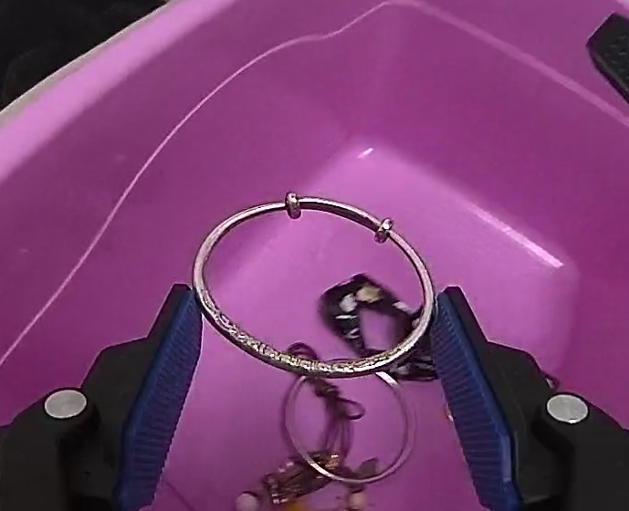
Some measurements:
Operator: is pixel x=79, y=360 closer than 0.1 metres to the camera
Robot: No
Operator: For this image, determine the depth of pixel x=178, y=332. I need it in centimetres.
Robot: ~10.4 centimetres
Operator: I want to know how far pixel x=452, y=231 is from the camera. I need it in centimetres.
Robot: ~37.8 centimetres
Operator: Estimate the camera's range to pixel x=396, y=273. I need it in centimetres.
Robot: ~35.3 centimetres
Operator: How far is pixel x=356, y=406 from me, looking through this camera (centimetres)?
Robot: ~30.1 centimetres
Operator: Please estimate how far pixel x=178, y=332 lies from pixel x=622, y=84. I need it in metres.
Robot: ~0.150 metres
